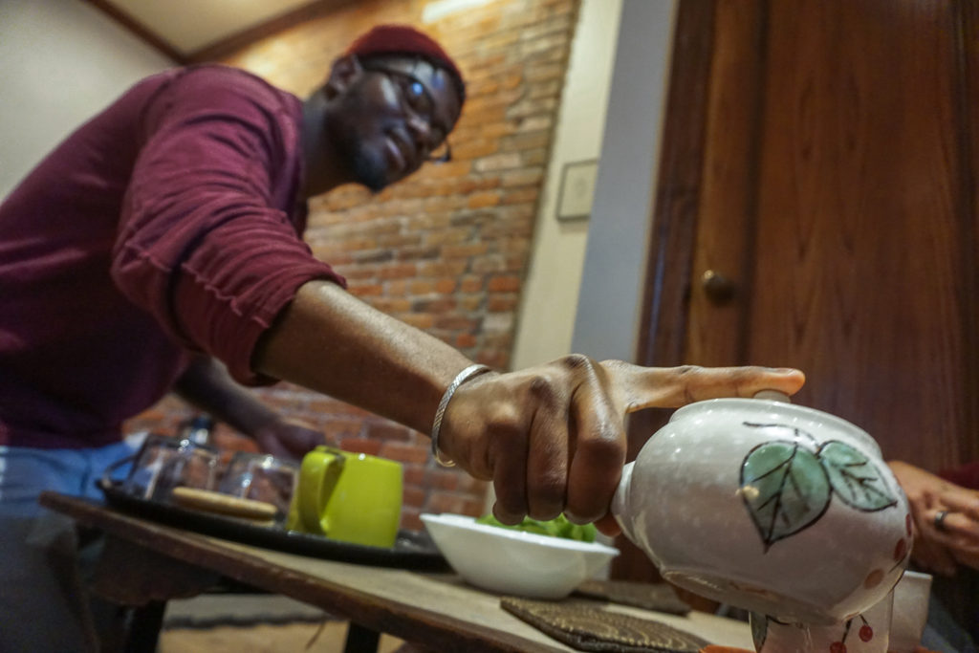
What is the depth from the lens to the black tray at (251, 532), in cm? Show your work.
Edge pixels: (106, 501), (444, 559)
True size across the line of sight ≈ 32.4 cm
Size in pixels = sqrt((444 - 106)^2 + (559 - 501)^2) = 343 px
Focal length ≈ 630 px
Distance from the camera = focal length * true size / size in pixels = 630 * 32.4 / 343 = 59.5 cm
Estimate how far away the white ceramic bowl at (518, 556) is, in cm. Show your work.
Edge pixels: (420, 518), (617, 555)
True size across the line of sight ≈ 19.0 cm
Size in pixels = sqrt((617 - 420)^2 + (555 - 518)^2) = 200 px
Distance from the camera = focal length * true size / size in pixels = 630 * 19.0 / 200 = 59.9 cm
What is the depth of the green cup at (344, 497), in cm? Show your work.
Edge pixels: (295, 485), (402, 508)
True size across the line of sight ≈ 12.4 cm
Size in pixels = sqrt((402 - 295)^2 + (508 - 485)^2) = 109 px
Distance from the camera = focal length * true size / size in pixels = 630 * 12.4 / 109 = 71.7 cm
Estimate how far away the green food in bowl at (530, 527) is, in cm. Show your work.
Edge pixels: (483, 516), (599, 534)
True size across the line of sight ≈ 13.2 cm
Size in pixels = sqrt((599 - 483)^2 + (534 - 516)^2) = 117 px
Distance from the camera = focal length * true size / size in pixels = 630 * 13.2 / 117 = 71.1 cm
